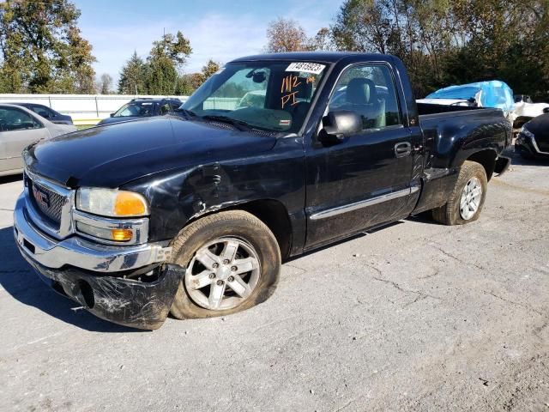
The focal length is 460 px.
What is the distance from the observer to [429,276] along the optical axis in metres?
4.08

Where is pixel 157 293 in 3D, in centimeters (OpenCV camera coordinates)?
(-71, 53, 279)

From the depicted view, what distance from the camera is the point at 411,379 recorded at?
2.66 metres

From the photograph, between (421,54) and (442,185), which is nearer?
(442,185)

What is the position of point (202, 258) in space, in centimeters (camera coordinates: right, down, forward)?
(-49, 36, 308)

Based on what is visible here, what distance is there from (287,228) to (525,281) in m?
2.20

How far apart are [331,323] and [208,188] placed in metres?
1.30

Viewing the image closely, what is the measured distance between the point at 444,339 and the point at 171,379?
5.91 feet

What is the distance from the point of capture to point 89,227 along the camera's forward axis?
2.75 metres

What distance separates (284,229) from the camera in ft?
11.6

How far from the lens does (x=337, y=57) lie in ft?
12.6

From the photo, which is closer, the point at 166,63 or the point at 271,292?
the point at 271,292

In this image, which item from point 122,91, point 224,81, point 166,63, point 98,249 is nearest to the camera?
point 98,249

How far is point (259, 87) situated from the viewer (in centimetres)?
392

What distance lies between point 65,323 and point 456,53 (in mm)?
28279

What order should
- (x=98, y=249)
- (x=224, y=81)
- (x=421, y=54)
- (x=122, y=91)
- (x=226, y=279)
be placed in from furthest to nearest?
(x=122, y=91)
(x=421, y=54)
(x=224, y=81)
(x=226, y=279)
(x=98, y=249)

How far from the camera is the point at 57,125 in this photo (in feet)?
30.5

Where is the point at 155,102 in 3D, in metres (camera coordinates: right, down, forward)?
(-3.69, -3.21, 14.19)

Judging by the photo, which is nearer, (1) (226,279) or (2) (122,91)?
(1) (226,279)

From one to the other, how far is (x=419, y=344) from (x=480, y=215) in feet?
11.8

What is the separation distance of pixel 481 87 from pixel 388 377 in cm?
1371

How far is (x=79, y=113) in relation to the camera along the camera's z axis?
30.6m

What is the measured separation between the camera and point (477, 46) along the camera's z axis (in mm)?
26094
